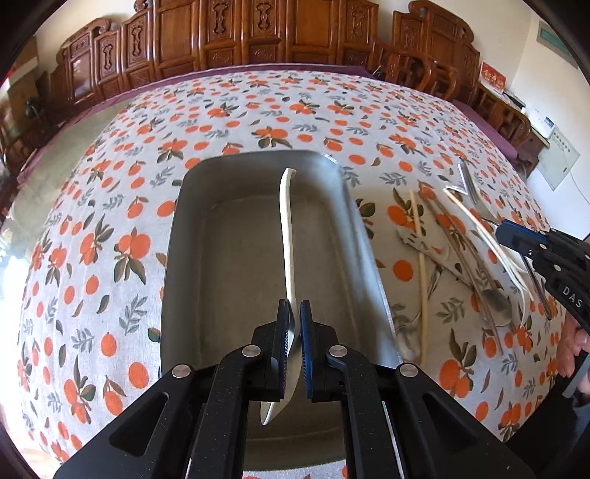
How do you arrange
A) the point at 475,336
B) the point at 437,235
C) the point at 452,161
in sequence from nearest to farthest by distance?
the point at 475,336, the point at 437,235, the point at 452,161

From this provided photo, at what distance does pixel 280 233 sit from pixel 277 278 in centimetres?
4.1

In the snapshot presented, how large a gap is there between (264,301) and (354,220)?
86 mm

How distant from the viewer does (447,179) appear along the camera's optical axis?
262 mm

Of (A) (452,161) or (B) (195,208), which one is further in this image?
(A) (452,161)

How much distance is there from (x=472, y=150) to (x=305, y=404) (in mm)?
534

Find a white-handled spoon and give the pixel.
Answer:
(287, 236)

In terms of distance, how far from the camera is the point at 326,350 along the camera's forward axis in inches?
3.18

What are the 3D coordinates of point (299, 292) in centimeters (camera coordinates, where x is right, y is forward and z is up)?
(0.4, 16.9, -3.1)

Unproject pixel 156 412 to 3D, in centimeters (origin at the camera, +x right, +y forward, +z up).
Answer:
(-4.4, 4.8, -5.2)

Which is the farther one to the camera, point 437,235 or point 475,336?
point 437,235

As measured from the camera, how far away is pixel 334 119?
0.311m

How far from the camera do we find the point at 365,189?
23.2cm

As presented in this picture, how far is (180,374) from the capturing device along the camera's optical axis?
0.064 metres

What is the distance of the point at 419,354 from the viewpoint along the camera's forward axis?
0.486ft

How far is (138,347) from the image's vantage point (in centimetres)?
13.6

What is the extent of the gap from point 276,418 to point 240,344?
5.9 cm

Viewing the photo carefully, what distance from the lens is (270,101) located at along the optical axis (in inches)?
13.29
